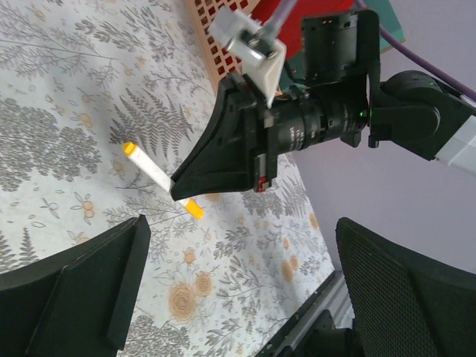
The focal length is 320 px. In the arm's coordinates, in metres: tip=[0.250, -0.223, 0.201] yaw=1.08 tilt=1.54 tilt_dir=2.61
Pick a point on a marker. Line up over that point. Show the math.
Marker: pixel (134, 152)
Where the gripper would land: (33, 296)
Gap right in the image ≈ 0.005 m
Gap up in the image ≈ 0.108 m
Image right, in the arm's axes = (cos(yaw), sin(yaw)) = (cos(1.08), sin(1.08)) = (0.471, 0.882)
Image up, in the arm's axes = (-sin(yaw), cos(yaw)) = (-0.882, 0.471)
Move = gap right * image right + gap up * image up = 0.005 * (0.471, 0.882) + 0.108 * (-0.882, 0.471) = (-0.093, 0.055) m
Goal = tip + move = (0.250, -0.223) + (-0.093, 0.055) = (0.157, -0.168) m
Distance to move = sqrt((-0.093)^2 + 0.055^2) = 0.108 m
Lined up before the move (within 0.02 m)? 0.108 >= 0.02, so no
